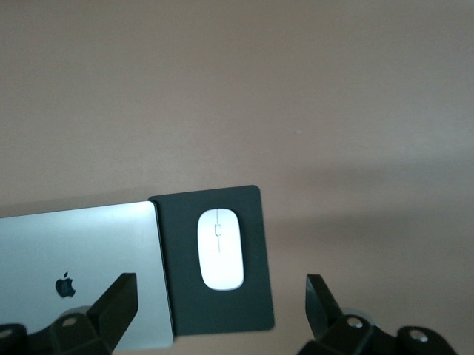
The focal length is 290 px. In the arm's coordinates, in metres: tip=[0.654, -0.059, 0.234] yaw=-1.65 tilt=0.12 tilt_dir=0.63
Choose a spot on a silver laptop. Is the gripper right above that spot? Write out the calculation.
Silver laptop: at (61, 258)
Spot straight below the gripper: (246, 226)
Offset right in the picture ≈ -0.269 m
Offset up in the picture ≈ -0.043 m
Picture right, in the arm's axes = (cos(yaw), sin(yaw)) = (cos(-1.65), sin(-1.65)) = (-0.079, -0.997)
Picture up, in the arm's axes = (-sin(yaw), cos(yaw)) = (0.997, -0.079)
Move = offset right × picture right + offset up × picture up = -0.269 × (-0.079, -0.997) + (-0.043) × (0.997, -0.079) = (-0.022, 0.272) m
New position = tip + move = (0.654, -0.059) + (-0.022, 0.272) = (0.632, 0.213) m
Distance to move = √((-0.022)² + 0.272²) = 0.273 m
Lined up (within 0.02 m)? 0.273 ≥ 0.02, so no
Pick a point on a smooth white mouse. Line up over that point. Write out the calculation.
Smooth white mouse: at (219, 245)
Spot straight below the gripper: (246, 226)
Offset right in the picture ≈ -0.037 m
Offset up in the picture ≈ -0.026 m
Picture right, in the arm's axes = (cos(yaw), sin(yaw)) = (cos(-1.65), sin(-1.65)) = (-0.079, -0.997)
Picture up, in the arm's axes = (-sin(yaw), cos(yaw)) = (0.997, -0.079)
Move = offset right × picture right + offset up × picture up = -0.037 × (-0.079, -0.997) + (-0.026) × (0.997, -0.079) = (-0.023, 0.039) m
New position = tip + move = (0.654, -0.059) + (-0.023, 0.039) = (0.631, -0.020) m
Distance to move = √((-0.023)² + 0.039²) = 0.045 m
Lined up already (within 0.02 m)? 0.045 ≥ 0.02, so no
